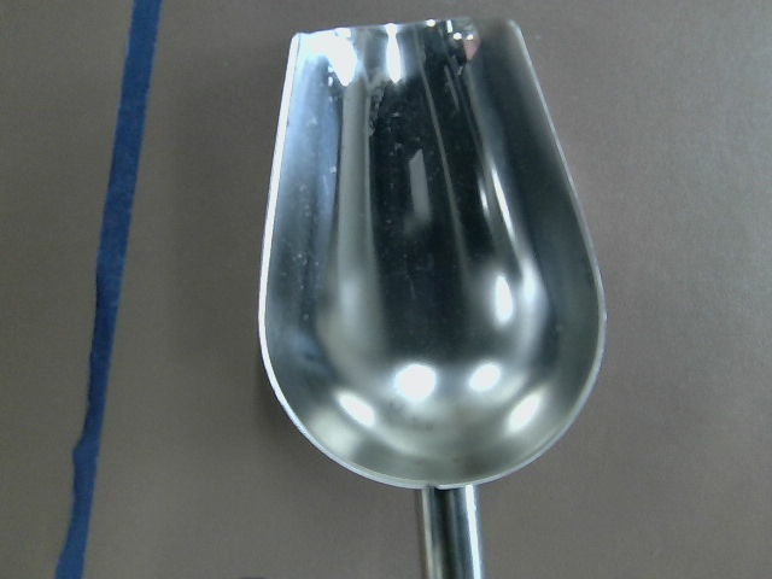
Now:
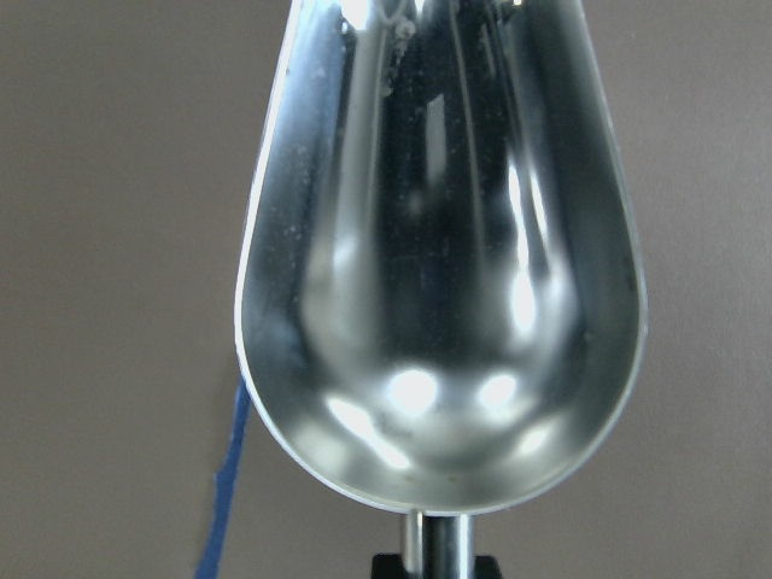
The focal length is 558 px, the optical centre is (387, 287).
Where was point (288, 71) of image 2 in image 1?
moved
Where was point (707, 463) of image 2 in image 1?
[651, 403]
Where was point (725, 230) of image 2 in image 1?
[666, 130]
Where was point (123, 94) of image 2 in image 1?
out of view
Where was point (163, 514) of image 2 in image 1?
[15, 503]
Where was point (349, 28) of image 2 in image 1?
moved
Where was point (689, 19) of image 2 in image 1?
out of view
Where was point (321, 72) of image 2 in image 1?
moved
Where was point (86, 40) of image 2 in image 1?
out of view
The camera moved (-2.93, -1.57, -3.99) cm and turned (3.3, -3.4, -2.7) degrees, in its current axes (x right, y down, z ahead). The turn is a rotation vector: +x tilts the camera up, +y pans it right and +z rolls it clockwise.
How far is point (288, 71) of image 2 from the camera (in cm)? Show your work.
Same point in image 1: it moved, so can't triangulate
Depth by eye ≈ 14.2 cm
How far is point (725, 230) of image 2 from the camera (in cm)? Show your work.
Same point in image 1: (666, 130)
Lens distortion: small
Corrected for the turn = (666, 130) rotated by (-3.3, 3.4, 2.7) degrees = (711, 174)
Parallax in y = 174 - 230 = -56 px
Pixels from centre = 174 - 287 = -113 px
Depth = (focal length × move down - pixels from centre × move ahead) / parallax = (558 × (-1.57) - (-113) × (-3.99)) / (-56) = (-876.06 - 450.87) / (-56) = -1326.93 / (-56) = 23.7 cm
